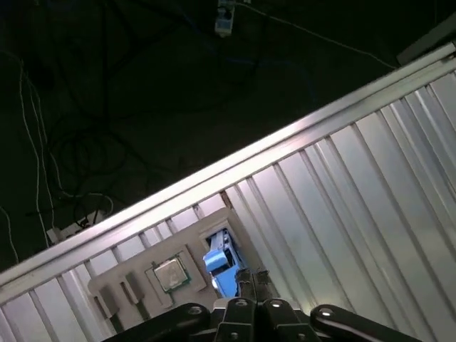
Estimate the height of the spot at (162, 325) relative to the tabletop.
It's 0.271 meters up.
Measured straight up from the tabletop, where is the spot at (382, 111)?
Its height is 0.000 meters.
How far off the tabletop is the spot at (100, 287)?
Its height is 0.016 meters.
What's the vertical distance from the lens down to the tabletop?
It's 0.372 meters up.
